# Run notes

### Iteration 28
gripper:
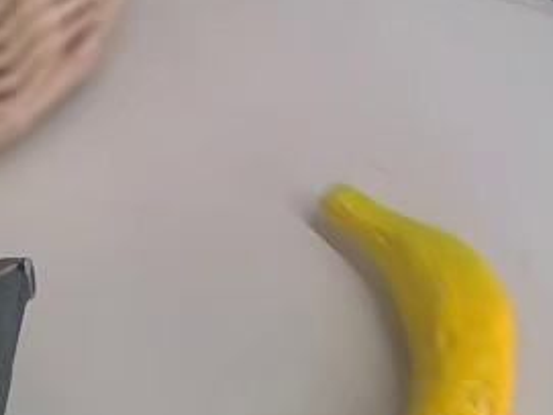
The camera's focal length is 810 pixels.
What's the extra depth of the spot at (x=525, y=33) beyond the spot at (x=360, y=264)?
3.1 in
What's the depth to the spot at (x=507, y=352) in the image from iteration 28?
8.1 in
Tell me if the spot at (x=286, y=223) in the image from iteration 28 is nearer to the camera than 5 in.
No

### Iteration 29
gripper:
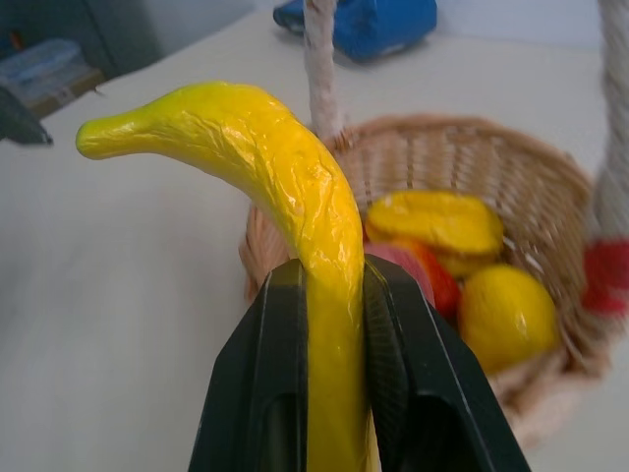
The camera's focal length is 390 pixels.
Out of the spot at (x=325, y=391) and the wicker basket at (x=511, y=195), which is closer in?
The spot at (x=325, y=391)
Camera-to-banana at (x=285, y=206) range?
3.8 in
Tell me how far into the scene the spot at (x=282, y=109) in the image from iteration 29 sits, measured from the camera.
4.4 in
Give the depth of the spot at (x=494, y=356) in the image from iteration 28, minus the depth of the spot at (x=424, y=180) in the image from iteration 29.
-3.2 in
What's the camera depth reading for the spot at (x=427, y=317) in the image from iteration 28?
8.4 in
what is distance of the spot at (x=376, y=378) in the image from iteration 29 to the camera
2.8 in
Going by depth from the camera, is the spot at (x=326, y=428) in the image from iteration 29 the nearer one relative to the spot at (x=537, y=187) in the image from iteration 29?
Yes
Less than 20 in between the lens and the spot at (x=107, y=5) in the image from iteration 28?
Yes
